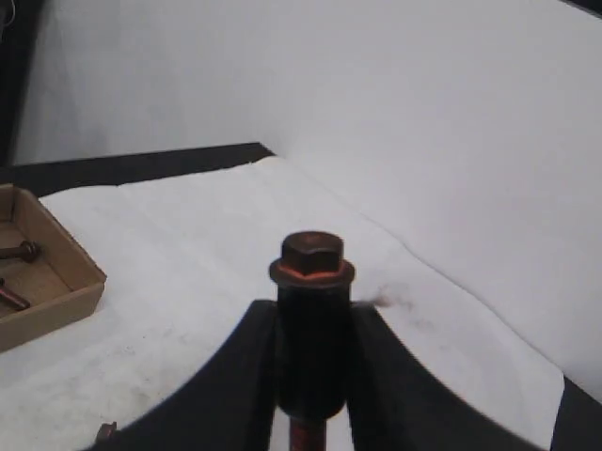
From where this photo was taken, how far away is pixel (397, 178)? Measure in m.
0.75 m
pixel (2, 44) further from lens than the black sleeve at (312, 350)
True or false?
true
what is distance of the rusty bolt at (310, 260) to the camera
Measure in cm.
11 cm
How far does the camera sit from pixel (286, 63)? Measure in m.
0.81 m
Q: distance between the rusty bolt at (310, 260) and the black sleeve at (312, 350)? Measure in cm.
2 cm
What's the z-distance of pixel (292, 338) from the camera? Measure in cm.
11 cm
